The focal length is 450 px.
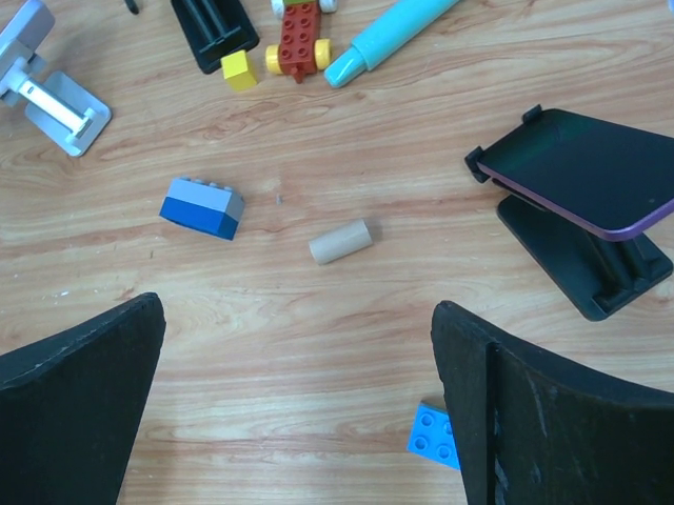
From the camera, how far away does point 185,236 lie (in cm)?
43.1

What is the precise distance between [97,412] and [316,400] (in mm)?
286

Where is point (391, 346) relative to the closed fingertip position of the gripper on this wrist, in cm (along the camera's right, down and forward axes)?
(5.7, 5.9, 22.0)

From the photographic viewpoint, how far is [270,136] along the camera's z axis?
0.435 meters

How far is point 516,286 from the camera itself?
359mm

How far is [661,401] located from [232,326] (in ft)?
1.199

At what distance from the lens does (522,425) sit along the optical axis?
86mm

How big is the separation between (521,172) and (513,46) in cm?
15.9

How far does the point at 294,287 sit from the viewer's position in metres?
0.397

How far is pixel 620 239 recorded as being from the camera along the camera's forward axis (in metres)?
0.237

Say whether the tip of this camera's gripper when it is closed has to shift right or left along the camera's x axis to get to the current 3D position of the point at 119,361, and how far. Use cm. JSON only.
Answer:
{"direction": "left", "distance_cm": 4.2}

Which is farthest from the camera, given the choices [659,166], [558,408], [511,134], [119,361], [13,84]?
[13,84]

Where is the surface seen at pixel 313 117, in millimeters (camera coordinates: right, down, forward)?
(-23, -129, 429)

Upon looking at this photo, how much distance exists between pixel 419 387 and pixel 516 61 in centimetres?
29.1

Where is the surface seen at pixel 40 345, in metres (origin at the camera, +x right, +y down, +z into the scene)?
(-0.065, 0.020, 0.095)

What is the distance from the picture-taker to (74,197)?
470mm

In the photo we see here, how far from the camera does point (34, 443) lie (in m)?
0.079

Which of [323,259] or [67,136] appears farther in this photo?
[67,136]

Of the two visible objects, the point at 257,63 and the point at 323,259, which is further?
the point at 257,63

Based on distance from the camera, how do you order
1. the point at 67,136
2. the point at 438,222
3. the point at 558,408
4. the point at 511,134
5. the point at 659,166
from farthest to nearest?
the point at 67,136
the point at 438,222
the point at 511,134
the point at 659,166
the point at 558,408

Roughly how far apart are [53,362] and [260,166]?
360 mm

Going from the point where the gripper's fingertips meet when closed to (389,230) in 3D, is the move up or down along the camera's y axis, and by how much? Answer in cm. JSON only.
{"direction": "up", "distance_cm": 3.6}

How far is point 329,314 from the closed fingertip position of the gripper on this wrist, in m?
0.239

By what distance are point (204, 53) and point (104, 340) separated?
1.370 feet

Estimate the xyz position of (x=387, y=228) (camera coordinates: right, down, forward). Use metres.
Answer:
(0.042, -0.020, 0.391)

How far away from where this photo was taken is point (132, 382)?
12.1 cm
